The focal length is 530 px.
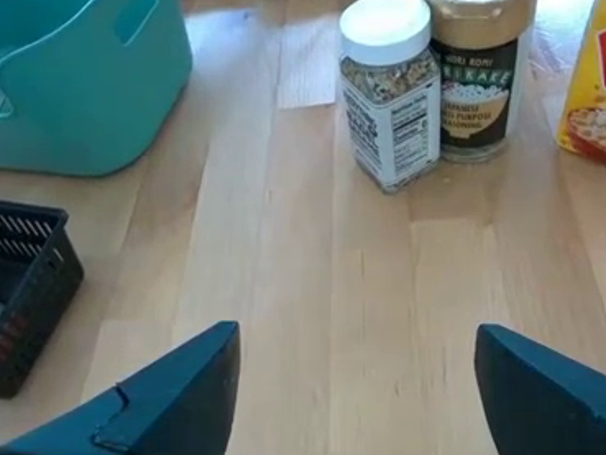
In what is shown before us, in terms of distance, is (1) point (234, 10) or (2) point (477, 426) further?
(1) point (234, 10)

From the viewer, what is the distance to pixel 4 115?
1.115 ft

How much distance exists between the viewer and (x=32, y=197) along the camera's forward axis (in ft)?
1.312

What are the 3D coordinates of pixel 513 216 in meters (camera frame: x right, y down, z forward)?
(0.123, -0.007, 0.311)

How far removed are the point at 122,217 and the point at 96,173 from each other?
1.84 inches

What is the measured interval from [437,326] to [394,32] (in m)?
0.150

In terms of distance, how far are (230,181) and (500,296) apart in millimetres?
192

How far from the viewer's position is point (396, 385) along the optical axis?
26.4 cm

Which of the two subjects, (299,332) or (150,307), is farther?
(150,307)

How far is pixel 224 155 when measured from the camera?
388 mm

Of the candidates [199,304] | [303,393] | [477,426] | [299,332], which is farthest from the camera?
[199,304]

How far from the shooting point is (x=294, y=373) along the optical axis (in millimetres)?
278

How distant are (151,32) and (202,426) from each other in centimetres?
35.0

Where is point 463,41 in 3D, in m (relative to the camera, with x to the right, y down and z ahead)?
(0.081, -0.093, 0.272)

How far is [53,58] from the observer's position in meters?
0.308

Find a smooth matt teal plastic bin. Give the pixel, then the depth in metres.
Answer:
(81,74), 0.326 metres

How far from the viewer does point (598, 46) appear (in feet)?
0.896

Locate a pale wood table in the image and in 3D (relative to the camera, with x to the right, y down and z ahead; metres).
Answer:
(319, 330), at (0.009, 0.057, 0.290)

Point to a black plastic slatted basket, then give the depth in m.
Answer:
[25, 317], 0.288 m

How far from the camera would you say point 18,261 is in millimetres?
356
